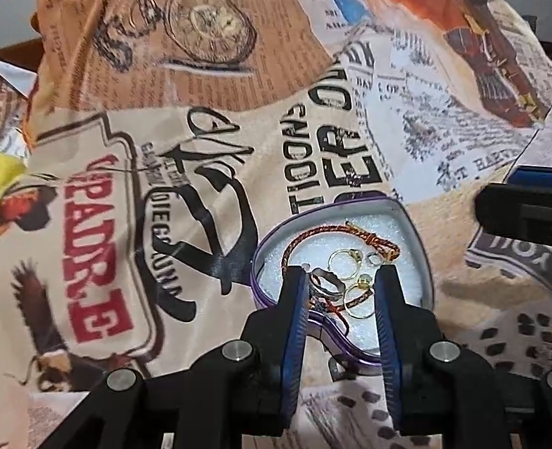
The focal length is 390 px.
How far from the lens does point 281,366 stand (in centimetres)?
8.1

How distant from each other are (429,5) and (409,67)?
0.242 meters

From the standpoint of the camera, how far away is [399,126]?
0.303 meters

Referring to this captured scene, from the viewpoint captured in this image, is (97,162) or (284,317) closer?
(284,317)

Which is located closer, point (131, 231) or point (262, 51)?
point (131, 231)

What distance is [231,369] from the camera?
78 mm

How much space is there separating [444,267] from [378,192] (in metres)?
0.072

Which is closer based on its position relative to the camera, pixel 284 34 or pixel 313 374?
pixel 313 374

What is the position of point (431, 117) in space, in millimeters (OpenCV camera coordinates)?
(135, -93, 307)

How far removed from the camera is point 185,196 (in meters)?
0.250

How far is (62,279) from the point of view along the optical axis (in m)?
0.200

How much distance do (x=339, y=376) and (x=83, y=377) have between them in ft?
0.466

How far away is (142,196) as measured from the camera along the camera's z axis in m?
0.246

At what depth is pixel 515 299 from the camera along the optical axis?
0.177 m

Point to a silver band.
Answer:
(327, 281)

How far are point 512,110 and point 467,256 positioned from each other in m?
0.235

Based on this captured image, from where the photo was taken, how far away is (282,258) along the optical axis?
20.8 cm

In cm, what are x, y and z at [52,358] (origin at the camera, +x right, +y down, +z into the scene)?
(-12.9, 7.8, 18.2)
